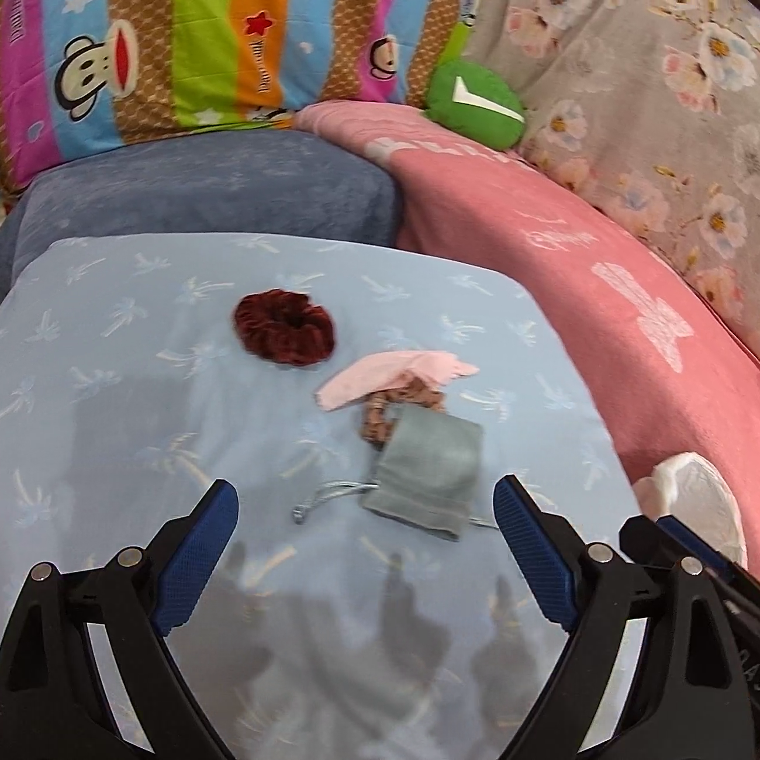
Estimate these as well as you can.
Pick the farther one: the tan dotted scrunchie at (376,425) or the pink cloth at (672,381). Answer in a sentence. Of the tan dotted scrunchie at (376,425) and the pink cloth at (672,381), the one farther from the camera is the pink cloth.
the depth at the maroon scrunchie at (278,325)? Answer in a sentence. The maroon scrunchie at (278,325) sits 26.4 centimetres from the camera.
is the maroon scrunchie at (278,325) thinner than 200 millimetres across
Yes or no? yes
